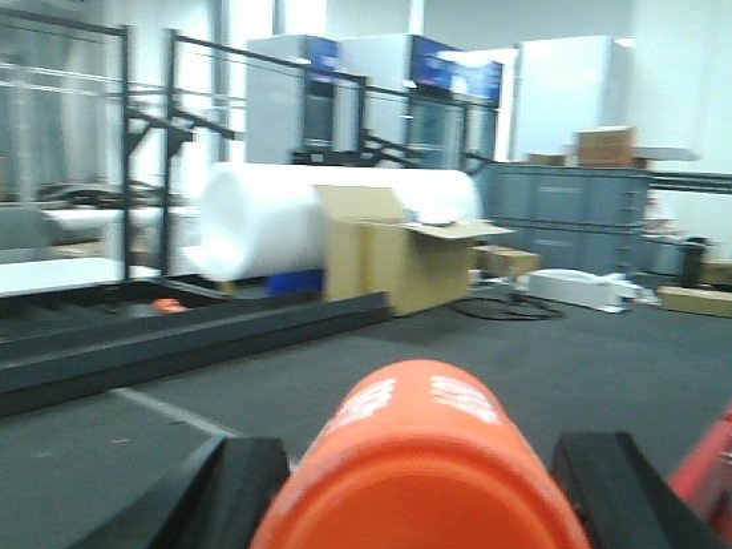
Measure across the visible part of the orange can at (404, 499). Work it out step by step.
Actual span ≈ 4.0 cm
Endpoints: (275, 499), (565, 499)
Apparent span = 565 - 275 = 290 px
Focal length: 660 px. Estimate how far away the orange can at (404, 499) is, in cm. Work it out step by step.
Depth = focal length × actual span / apparent span = 660 × 4.0 / 290 = 9.1 cm
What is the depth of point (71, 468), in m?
0.89
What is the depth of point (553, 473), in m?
0.11
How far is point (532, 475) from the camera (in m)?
0.09
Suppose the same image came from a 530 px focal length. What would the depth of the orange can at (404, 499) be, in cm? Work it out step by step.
Depth = focal length × actual span / apparent span = 530 × 4.0 / 290 = 7.3 cm
